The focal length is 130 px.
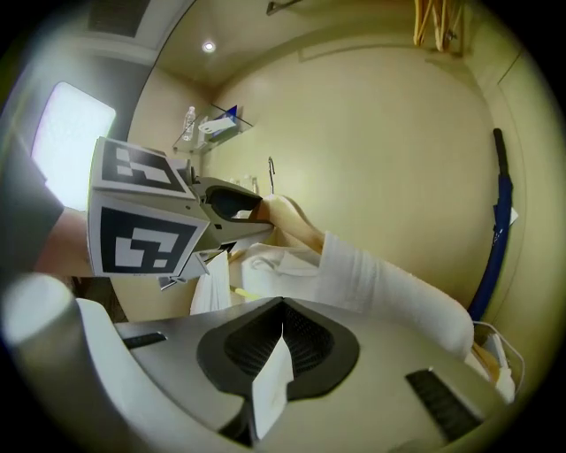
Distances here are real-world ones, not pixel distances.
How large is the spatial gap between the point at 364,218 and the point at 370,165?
177 millimetres

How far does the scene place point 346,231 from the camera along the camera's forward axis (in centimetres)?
44.3

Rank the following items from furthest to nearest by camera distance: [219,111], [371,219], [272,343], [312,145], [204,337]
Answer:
[219,111] → [312,145] → [371,219] → [272,343] → [204,337]

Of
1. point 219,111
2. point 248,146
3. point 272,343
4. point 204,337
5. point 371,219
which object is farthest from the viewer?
point 219,111

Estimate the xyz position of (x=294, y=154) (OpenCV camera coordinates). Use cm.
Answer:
(4.3, -30.0, 50.4)

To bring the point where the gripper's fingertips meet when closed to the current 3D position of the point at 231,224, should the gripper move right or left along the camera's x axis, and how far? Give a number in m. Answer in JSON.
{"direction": "left", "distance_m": 0.042}

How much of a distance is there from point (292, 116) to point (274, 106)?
0.14m

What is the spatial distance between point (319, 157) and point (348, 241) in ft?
1.06

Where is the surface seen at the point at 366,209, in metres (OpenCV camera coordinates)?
(0.271, -0.061, 0.398)

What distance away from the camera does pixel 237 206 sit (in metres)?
0.18

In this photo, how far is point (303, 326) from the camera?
7.9cm

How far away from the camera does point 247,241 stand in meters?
0.13

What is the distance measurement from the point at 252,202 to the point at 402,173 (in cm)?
45.7

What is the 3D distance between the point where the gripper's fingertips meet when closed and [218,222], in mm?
76

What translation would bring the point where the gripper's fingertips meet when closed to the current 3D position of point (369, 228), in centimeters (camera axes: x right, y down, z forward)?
(28.9, -5.0, 29.4)

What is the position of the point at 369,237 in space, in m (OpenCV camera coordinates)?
(0.284, 0.033, 0.404)

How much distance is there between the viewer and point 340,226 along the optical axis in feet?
1.48

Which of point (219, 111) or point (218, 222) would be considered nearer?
point (218, 222)

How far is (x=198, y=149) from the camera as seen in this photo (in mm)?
794

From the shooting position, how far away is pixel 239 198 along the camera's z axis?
6.74 inches

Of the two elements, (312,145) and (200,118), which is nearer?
(312,145)

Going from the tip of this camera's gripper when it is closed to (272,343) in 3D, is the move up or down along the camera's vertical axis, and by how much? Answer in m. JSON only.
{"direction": "down", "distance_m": 0.041}

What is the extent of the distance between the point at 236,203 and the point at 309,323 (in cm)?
15.9

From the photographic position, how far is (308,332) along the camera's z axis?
2.96 inches

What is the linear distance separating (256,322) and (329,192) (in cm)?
46.2

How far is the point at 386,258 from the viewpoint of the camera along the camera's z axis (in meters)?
0.38

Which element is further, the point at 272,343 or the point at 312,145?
the point at 312,145
